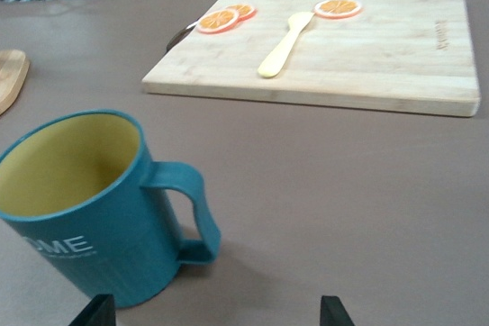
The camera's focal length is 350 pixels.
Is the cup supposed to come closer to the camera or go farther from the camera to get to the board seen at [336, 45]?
Farther.

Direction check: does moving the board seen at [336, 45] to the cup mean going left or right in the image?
Left.

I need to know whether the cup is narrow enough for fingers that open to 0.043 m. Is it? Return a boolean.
False

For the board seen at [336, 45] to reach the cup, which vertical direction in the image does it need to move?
Down.

